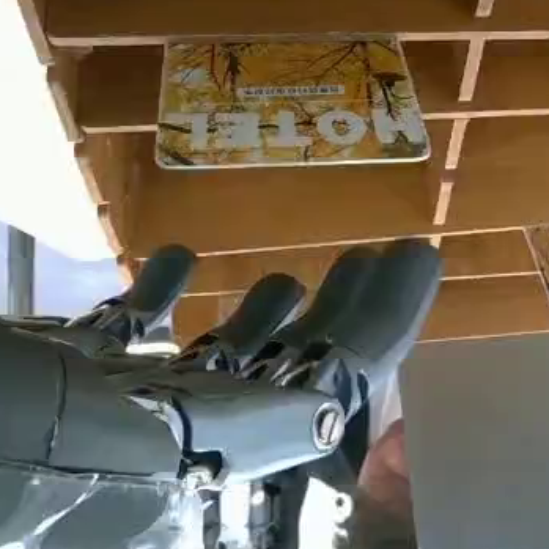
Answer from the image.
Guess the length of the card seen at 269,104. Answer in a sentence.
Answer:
It measures roughly 0.052m.
